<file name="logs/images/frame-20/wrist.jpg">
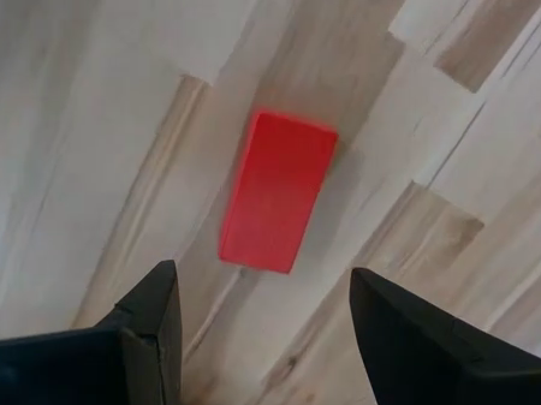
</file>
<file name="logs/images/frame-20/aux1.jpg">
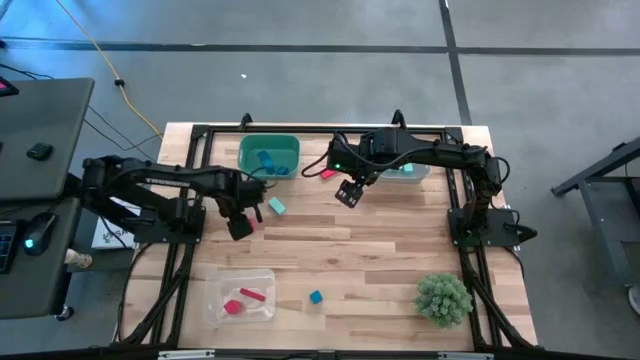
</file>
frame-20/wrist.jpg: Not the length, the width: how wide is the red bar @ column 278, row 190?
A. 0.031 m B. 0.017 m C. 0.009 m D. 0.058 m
A
